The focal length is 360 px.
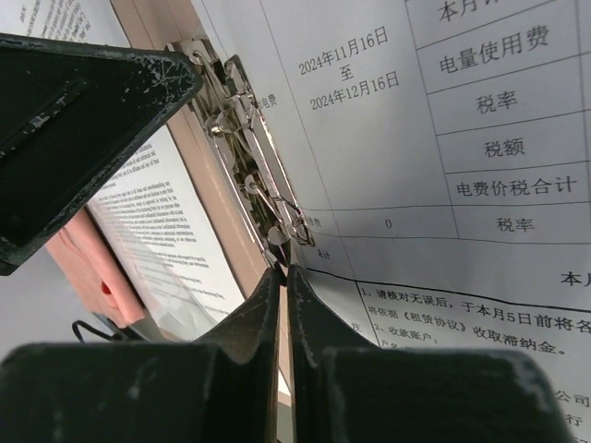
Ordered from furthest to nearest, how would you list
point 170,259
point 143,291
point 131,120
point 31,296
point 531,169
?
point 31,296, point 143,291, point 170,259, point 131,120, point 531,169

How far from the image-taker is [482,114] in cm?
7.6

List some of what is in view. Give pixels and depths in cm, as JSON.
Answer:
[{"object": "table-layout sheet", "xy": [444, 138], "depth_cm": 8.4}]

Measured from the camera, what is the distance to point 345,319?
0.471ft

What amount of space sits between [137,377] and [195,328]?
272mm

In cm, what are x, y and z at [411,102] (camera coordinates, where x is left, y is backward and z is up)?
(-2.7, -8.5, 2.9)

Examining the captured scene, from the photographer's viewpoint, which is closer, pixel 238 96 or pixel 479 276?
pixel 479 276

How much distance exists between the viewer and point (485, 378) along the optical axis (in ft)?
0.10

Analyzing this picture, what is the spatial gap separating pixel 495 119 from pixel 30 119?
12.2cm

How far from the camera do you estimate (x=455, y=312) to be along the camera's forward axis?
4.15 inches

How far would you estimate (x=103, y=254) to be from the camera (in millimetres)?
356

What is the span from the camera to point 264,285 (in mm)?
118

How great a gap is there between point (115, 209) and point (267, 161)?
200 mm

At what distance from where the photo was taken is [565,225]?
0.247 ft

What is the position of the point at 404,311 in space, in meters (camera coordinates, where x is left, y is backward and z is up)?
(-0.036, -0.120, -0.029)

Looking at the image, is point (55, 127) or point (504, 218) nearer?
point (504, 218)

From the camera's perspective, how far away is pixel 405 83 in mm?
84

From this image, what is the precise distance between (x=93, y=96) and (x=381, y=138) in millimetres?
88
